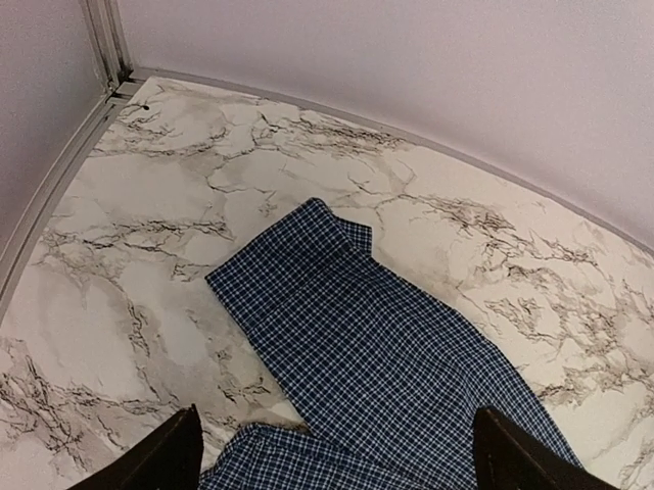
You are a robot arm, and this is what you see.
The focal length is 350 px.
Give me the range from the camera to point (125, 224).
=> 0.250 m
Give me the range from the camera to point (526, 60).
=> 0.256 m
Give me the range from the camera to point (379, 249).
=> 0.287 m
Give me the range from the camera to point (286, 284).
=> 0.245 m
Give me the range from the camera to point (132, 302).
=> 0.227 m
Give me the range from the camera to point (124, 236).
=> 0.245 m
